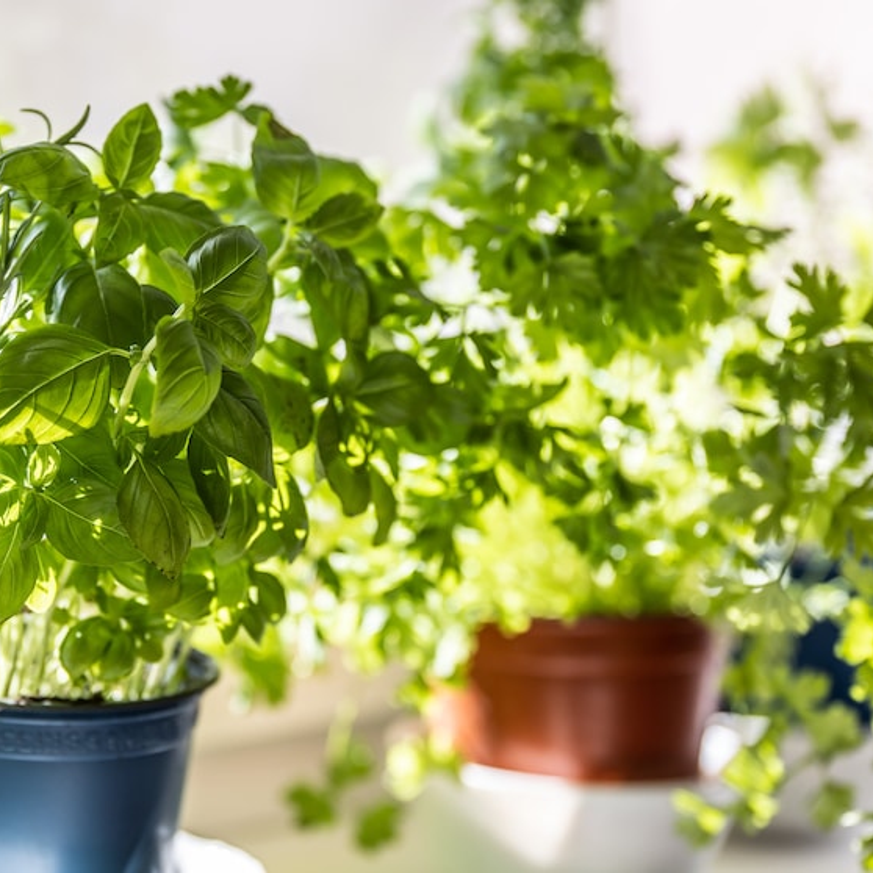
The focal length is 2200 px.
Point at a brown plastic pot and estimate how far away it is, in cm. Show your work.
Pixel: (592, 700)
Opposite edges: (448, 712), (717, 687)
Size in pixels = √((717 - 448)² + (712 - 687)²) = 270 px
Real size ≈ 13.0 cm
Distance from the camera = focal length × real size / size in pixels = 2200 × 13.0 / 270 = 105.9 cm
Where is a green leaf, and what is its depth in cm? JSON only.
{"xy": [44, 387], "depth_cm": 66.4}
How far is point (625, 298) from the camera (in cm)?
82.4
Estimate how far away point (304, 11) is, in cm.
123.0
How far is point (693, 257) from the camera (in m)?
0.818
